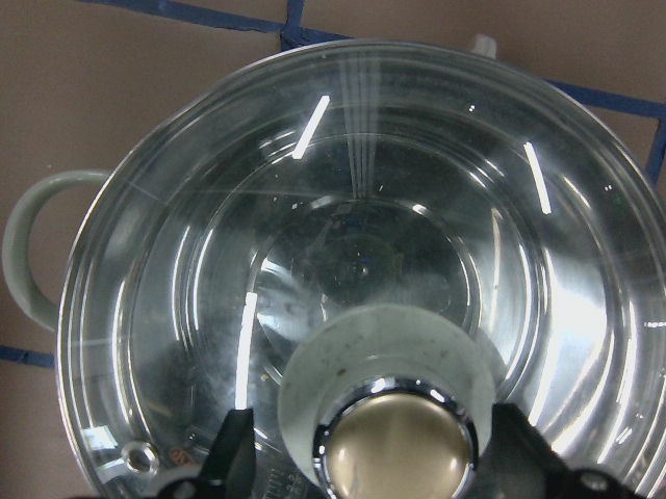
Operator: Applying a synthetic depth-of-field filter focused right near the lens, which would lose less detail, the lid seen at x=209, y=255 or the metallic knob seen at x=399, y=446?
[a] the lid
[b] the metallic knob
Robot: b
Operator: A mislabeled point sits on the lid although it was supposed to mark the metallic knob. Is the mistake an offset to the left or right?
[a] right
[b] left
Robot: b
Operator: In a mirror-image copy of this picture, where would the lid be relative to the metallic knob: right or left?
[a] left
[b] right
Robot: b
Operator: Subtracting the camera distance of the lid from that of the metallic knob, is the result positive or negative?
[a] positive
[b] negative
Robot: b
